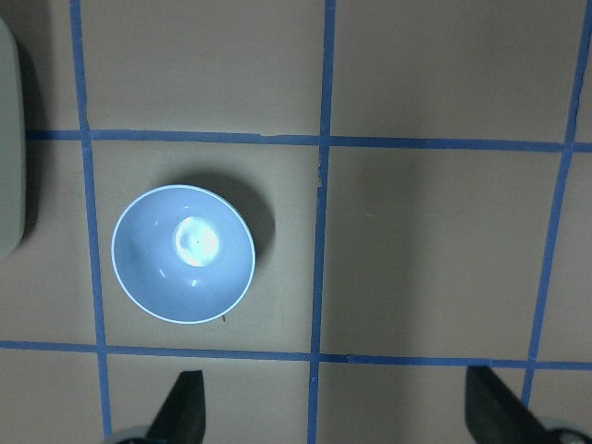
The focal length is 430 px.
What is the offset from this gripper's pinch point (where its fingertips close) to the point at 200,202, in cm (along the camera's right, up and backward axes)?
(-11.0, 7.9, -26.7)

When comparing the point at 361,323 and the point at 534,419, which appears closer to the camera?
the point at 534,419

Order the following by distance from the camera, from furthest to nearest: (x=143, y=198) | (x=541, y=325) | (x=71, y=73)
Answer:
(x=541, y=325)
(x=71, y=73)
(x=143, y=198)

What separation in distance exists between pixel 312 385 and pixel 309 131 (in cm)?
28.3

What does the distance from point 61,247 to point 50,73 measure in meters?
0.18

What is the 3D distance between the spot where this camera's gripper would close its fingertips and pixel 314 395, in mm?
360

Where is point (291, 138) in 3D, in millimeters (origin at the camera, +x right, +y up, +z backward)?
(-7, 86, -431)

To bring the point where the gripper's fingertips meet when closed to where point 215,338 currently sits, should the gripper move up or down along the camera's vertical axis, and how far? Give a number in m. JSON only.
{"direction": "down", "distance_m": 0.071}

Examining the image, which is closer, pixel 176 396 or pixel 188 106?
pixel 176 396

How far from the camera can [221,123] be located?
0.43 metres

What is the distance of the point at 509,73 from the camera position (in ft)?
1.35

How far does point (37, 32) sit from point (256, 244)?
11.70 inches

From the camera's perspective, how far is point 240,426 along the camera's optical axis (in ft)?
1.65

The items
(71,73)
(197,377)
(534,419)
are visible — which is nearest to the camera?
(534,419)

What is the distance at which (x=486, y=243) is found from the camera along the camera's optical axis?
44.9 cm

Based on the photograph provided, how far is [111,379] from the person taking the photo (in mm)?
495

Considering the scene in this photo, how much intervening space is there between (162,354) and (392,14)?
0.43 metres

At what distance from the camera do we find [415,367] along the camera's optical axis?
0.48m

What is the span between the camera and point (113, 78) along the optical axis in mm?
421

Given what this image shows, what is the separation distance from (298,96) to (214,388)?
1.109 ft

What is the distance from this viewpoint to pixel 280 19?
406mm

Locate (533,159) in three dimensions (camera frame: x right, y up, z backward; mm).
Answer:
(234, 64, -428)

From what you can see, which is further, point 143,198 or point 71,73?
point 71,73

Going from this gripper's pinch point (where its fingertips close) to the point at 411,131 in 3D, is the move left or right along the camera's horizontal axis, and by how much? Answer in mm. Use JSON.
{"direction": "right", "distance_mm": 99}

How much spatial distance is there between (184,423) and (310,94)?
1.160 feet

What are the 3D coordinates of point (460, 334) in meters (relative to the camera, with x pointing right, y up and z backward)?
(0.178, -0.122, -0.472)

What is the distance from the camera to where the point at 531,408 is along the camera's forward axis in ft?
1.61
